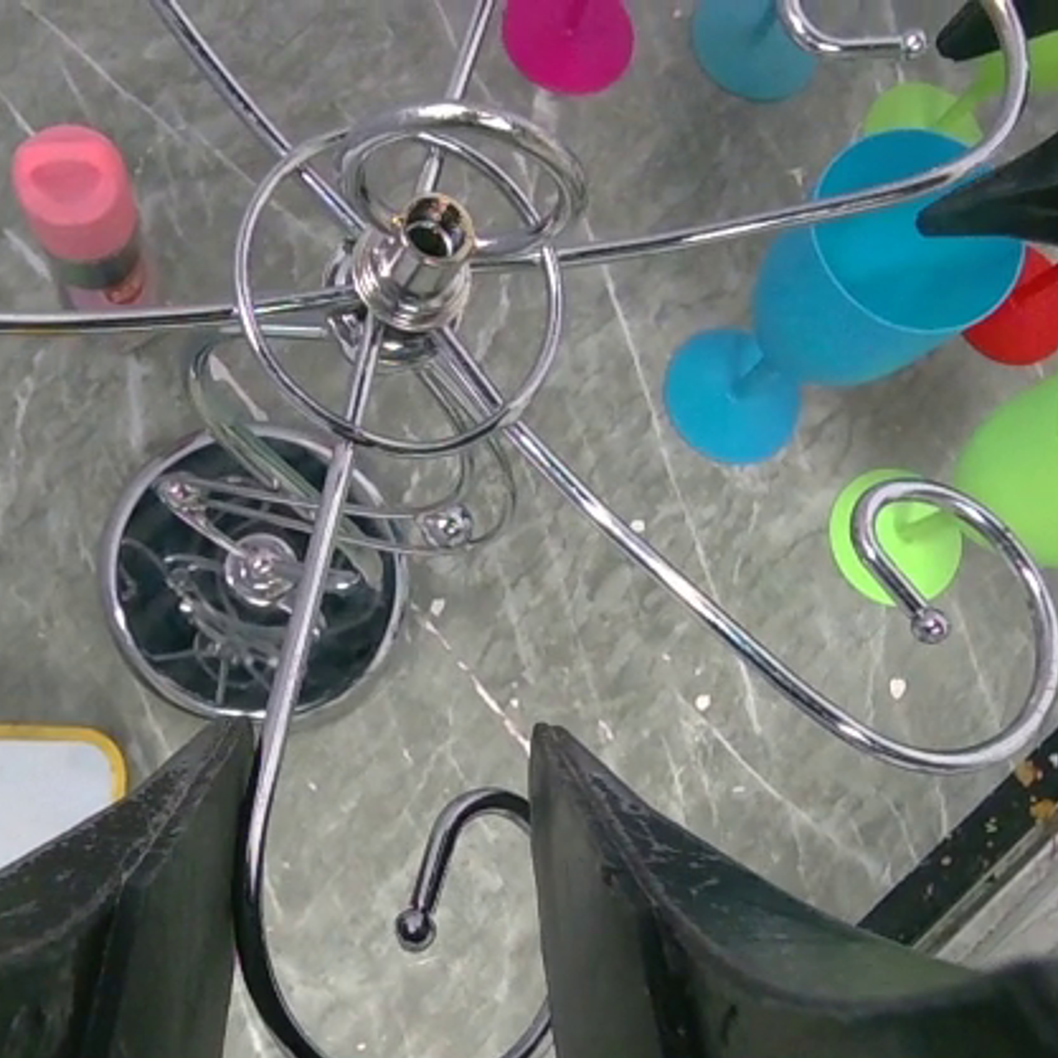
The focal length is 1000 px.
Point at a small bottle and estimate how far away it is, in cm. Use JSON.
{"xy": [69, 176], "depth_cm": 36.4}
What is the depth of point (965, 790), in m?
0.51
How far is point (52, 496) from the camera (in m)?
0.47
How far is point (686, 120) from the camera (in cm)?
54.6
